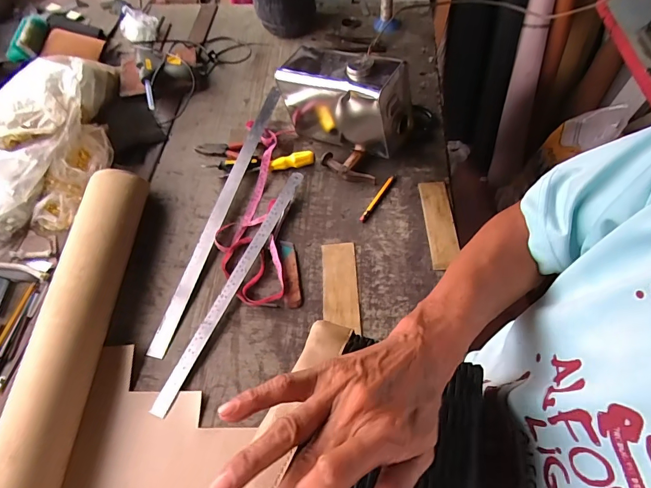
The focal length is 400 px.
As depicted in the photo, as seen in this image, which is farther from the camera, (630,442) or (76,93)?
(76,93)

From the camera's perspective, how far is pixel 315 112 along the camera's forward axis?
0.904 m

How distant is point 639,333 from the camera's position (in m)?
0.233

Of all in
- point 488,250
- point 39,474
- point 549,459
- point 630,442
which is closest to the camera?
point 630,442

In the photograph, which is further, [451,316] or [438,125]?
[438,125]

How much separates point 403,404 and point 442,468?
7.9cm

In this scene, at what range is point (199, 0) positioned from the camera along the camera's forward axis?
120.1 centimetres

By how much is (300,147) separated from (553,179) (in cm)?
60.9

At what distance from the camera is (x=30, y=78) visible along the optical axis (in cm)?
85.1

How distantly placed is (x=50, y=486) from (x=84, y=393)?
0.120 m

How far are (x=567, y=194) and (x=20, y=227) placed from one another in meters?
0.949

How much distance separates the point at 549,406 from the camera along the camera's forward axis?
0.284m

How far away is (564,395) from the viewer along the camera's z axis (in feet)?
0.914

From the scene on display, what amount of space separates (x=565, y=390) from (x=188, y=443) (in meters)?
0.524

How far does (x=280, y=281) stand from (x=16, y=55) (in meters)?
0.960

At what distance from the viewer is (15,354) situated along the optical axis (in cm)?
70.1

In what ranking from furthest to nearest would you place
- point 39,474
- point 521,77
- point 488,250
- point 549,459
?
point 521,77
point 39,474
point 488,250
point 549,459

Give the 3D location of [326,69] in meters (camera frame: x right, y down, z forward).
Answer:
(0.003, -0.320, 0.724)

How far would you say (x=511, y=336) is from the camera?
1.355ft

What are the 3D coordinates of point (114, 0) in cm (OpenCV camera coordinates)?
(-62.5, -72.8, 120.7)

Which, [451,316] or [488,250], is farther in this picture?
[488,250]

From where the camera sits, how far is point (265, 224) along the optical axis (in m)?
0.760

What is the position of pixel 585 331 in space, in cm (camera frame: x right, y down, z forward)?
(18.9, 6.4, 28.1)
